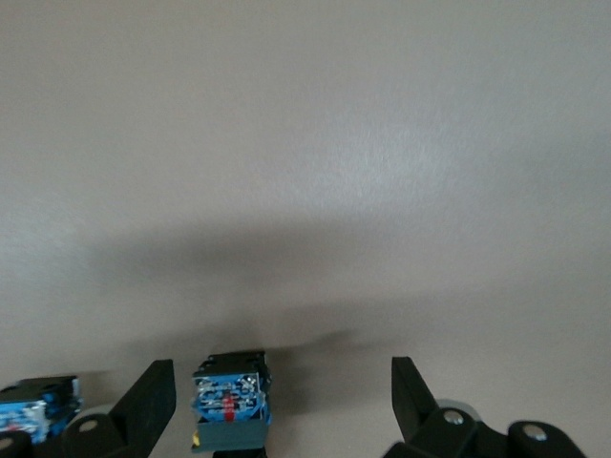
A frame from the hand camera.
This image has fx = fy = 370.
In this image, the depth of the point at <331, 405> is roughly 21 centimetres.
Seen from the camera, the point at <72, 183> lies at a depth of 21 centimetres.
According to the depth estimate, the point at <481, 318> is 21 centimetres from the camera.
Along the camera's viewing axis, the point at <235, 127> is 20 centimetres out.
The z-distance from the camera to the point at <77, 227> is 21 centimetres.
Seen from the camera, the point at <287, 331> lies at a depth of 21 centimetres.
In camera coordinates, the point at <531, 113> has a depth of 20 centimetres.
